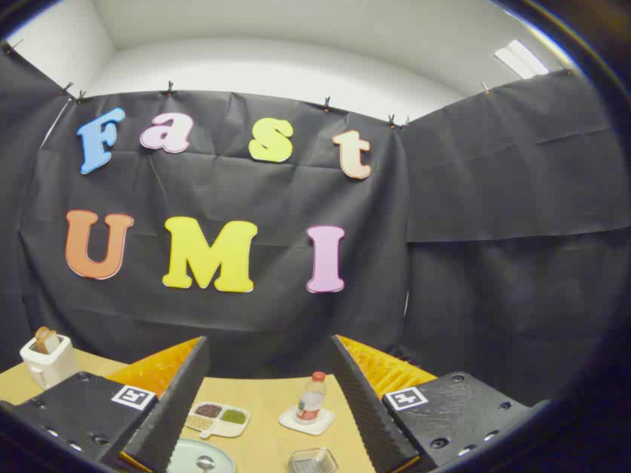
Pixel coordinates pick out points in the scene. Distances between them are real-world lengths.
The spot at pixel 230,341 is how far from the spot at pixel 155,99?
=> About 125.9 cm.
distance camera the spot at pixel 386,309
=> About 98.6 cm.
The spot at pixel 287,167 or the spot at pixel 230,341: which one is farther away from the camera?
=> That would be the spot at pixel 287,167.
